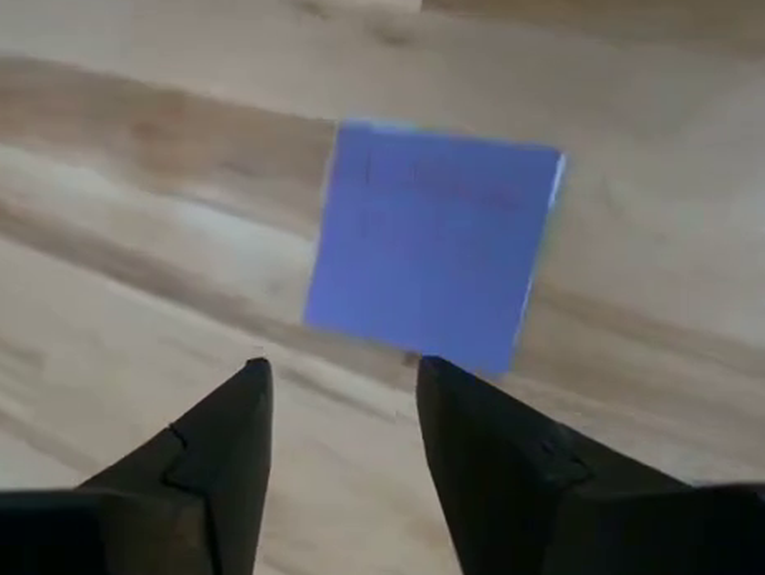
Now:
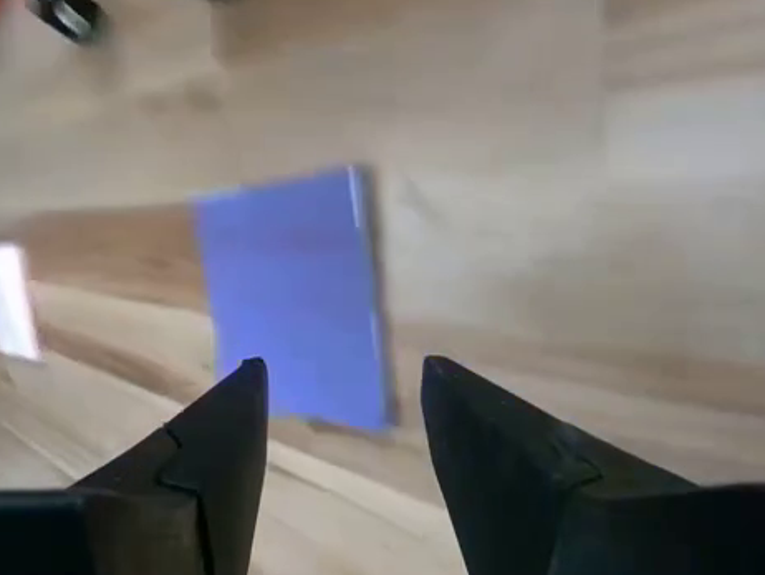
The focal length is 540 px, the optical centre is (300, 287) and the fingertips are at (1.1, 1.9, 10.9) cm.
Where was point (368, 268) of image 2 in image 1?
[539, 239]
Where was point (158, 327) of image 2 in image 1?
[211, 235]
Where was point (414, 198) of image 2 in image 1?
[605, 193]
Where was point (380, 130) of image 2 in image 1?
[585, 132]
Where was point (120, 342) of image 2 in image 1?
[126, 238]
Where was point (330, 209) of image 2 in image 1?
[524, 181]
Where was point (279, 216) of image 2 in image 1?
[453, 169]
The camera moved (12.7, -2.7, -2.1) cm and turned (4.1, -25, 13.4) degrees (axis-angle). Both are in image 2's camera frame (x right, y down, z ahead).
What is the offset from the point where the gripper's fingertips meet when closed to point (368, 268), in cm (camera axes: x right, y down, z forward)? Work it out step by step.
Same point in image 1: (539, 239)
Lens distortion: small
With the camera's turn undone = (539, 239) rotated by (-4.1, 25, -13.4) degrees = (887, 159)
Shift in x = 887 − 368 = 519 px
Pixels from centre = 887 − 300 = 587 px
Depth = (focal length × move right − pixels from centre × move ahead) / shift = (540 × 12.7 − 587 × (-2.1)) / 519 = (6858 − (-1232.7)) / 519 = 8090.7 / 519 = 15.6 cm
Right of the camera = (x − centre x) × depth / focal length = (368 − 300) × 15.6 / 540 = 2.0 cm
Down from the camera = (y − centre y) × depth / focal length = (268 − 287) × 15.6 / 540 = -0.5 cm
From the fingertips = (right, down, depth) − fingertips = (2.0, -0.5, 15.6) − (1.1, 1.9, 10.9) = (0.9, -2.4, 4.7) cm
Between the fingers? no
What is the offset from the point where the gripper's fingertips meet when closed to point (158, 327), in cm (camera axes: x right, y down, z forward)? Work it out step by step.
Same point in image 1: (211, 235)
Lens distortion: small
With the camera's turn undone = (211, 235) rotated by (-4.1, 25, -13.4) degrees = (444, 268)
Shift in x = 444 − 158 = 286 px
Pixels from centre = 444 − 300 = 144 px
Depth = (focal length × move right − pixels from centre × move ahead) / shift = (540 × 12.7 − 144 × (-2.1)) / 286 = (6858 − (-302.4)) / 286 = 7160.4 / 286 = 25.0 cm
Right of the camera = (x − centre x) × depth / focal length = (158 − 300) × 25.0 / 540 = -6.6 cm
Down from the camera = (y − centre y) × depth / focal length = (327 − 287) × 25.0 / 540 = 1.9 cm
From the fingertips = (right, down, depth) − fingertips = (-6.6, 1.9, 25.0) − (1.1, 1.9, 10.9) = (-7.7, 0.0, 14.1) cm
Between the fingers? no
